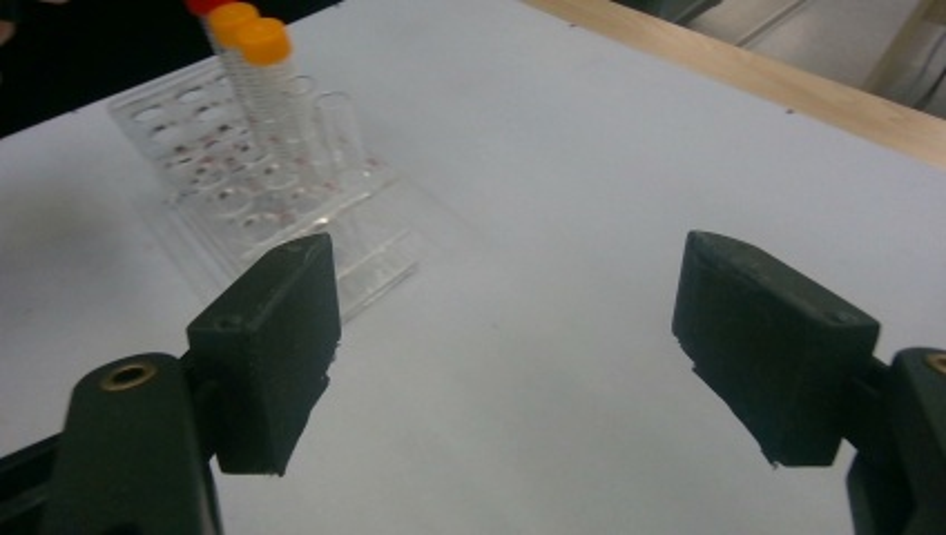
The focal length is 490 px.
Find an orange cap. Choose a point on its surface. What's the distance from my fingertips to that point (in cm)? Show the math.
Where the fingertips would meet: at (510, 295), depth ≈ 11.2 cm
Orange cap: at (264, 43), depth ≈ 19.9 cm
Forward = object depth - fingertip depth = 19.9 - 11.2 = 8.7 cm
Right of the fingertips ≈ -9.4 cm
Down from the fingertips ≈ -9.9 cm
Straight-line distance = √(forward² + right² + down²) = √(8.7² + (-9.4)² + (-9.9)²) = 16.2 cm
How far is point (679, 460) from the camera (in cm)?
20.7
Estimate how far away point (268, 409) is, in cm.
7.0
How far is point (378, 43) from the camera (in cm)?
43.2
